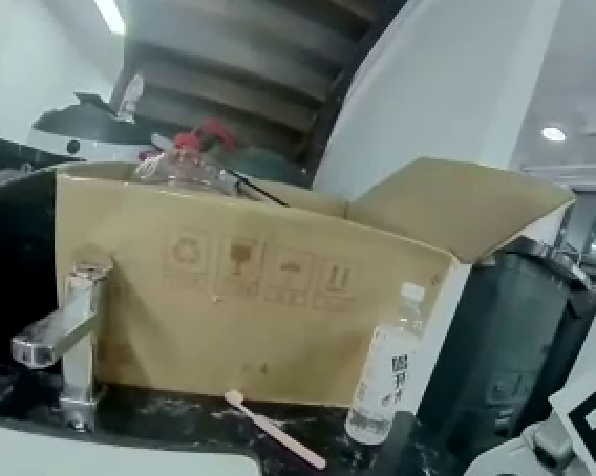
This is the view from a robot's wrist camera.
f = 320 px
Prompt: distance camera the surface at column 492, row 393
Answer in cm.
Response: About 80.8 cm.

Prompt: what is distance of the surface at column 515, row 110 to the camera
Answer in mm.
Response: About 719 mm.

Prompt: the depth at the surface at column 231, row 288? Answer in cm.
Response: About 40.0 cm.

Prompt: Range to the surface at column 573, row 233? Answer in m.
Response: About 3.816 m.

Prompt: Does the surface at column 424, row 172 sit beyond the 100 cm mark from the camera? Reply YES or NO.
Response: NO.

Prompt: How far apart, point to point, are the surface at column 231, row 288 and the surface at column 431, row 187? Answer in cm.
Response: About 54.1 cm.

